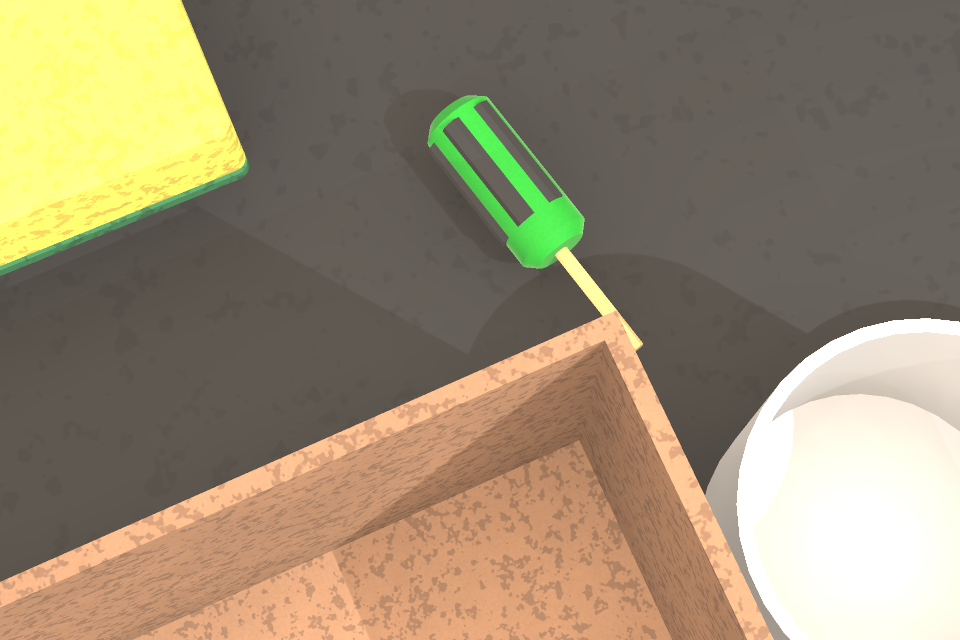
Depth to the screwdriver at 512,190, please.

43.5 cm.

What's the distance from my viewpoint to the point at 223,35?

46.9 cm.

Need depth of the point at 736,426 from the camera.

44.2 cm.

Not the pixel distance, the real one: how far is the point at 637,597 from the point at 223,35?

18.6 cm.

is the camera less than 60 cm away from the point at 548,589

Yes.

Where along the depth axis is the point at 801,75, counting from the camera?

46.4 cm.

For this image, is the point at 637,597 less than 18 cm away from the camera?

No.

